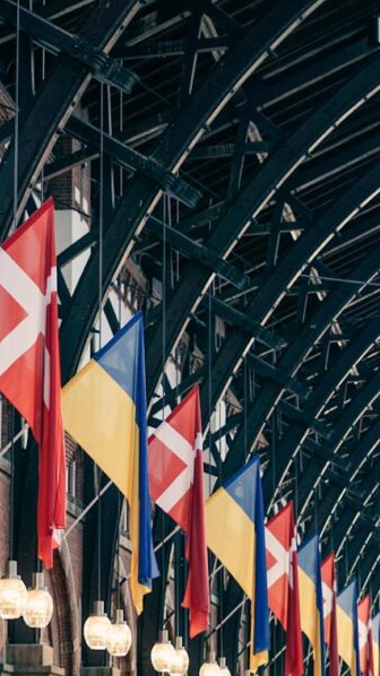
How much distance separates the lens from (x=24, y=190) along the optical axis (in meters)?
22.6

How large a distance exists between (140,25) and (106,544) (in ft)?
27.8

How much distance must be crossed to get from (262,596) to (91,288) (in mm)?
5862

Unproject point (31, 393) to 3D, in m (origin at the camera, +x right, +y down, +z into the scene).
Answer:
(-1.51, 0.53, 18.45)

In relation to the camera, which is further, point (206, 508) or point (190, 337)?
point (190, 337)

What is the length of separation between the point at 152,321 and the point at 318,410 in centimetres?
1181

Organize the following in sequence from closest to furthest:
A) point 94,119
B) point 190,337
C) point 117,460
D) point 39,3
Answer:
point 117,460
point 39,3
point 94,119
point 190,337

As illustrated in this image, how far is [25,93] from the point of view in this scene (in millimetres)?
24296

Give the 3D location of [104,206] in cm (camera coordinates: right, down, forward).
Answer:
(-121, -186, 2756)

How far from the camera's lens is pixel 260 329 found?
35655 millimetres

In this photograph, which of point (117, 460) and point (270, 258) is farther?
point (270, 258)

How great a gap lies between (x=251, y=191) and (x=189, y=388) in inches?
251

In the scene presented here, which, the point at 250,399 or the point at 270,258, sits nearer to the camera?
the point at 270,258

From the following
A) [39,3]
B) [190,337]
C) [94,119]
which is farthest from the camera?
[190,337]

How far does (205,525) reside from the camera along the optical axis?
2736cm

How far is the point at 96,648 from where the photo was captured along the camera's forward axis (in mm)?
26489

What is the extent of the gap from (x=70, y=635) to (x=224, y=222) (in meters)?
7.09

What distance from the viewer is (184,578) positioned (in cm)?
3810

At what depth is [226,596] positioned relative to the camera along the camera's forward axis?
140 feet

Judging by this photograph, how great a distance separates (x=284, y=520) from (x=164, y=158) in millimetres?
8402

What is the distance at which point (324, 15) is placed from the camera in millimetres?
31147

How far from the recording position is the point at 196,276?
103 feet

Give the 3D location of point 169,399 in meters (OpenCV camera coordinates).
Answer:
(-0.36, 1.07, 33.68)
